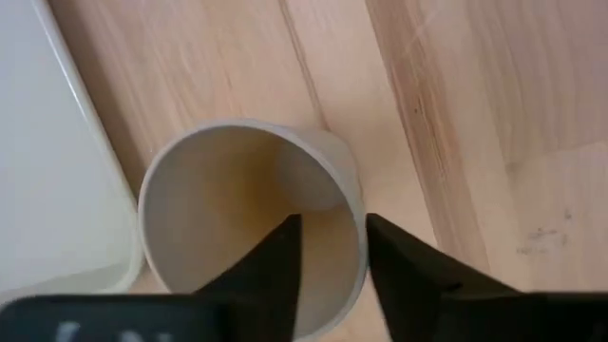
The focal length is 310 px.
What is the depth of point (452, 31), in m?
0.166
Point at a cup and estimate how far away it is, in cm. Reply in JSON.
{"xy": [248, 171], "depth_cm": 17.9}
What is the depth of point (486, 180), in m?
0.180
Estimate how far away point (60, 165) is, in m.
0.259
